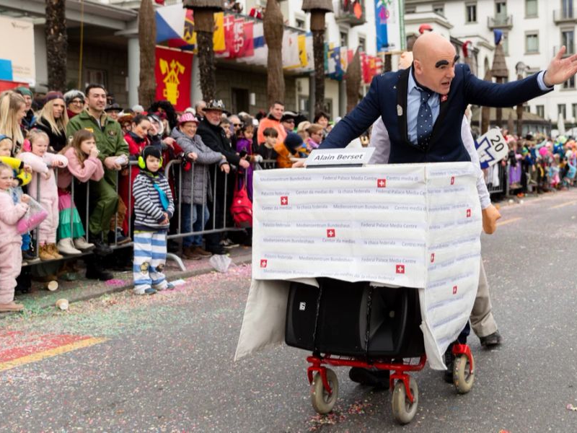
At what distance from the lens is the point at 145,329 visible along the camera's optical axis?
5906mm

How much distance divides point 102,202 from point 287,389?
167 inches

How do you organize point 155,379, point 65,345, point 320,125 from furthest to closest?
1. point 320,125
2. point 65,345
3. point 155,379

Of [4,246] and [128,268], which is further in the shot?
[128,268]

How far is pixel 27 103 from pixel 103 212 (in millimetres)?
1470

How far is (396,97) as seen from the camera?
400cm

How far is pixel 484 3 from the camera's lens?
7699cm

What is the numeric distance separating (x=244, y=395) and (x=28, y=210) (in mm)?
3350

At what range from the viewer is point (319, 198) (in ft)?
11.5

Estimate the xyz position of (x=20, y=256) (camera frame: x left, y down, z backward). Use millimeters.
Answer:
(2362, 353, -6661)

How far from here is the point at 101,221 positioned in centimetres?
792

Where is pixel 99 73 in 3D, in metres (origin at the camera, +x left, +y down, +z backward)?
(5.97, -4.51, -23.79)

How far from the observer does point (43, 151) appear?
721 cm

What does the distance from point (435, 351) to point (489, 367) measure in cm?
141

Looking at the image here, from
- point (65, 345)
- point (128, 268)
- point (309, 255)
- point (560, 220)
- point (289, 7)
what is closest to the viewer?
point (309, 255)

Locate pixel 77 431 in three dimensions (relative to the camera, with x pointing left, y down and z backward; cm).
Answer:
(105, 106, -374)

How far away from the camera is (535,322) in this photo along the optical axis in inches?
229

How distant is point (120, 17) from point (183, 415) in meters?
18.8

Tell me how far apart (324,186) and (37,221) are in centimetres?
403

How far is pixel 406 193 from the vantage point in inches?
130

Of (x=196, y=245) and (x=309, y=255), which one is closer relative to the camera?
(x=309, y=255)

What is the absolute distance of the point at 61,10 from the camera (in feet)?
40.2

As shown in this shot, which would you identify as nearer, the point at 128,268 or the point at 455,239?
the point at 455,239
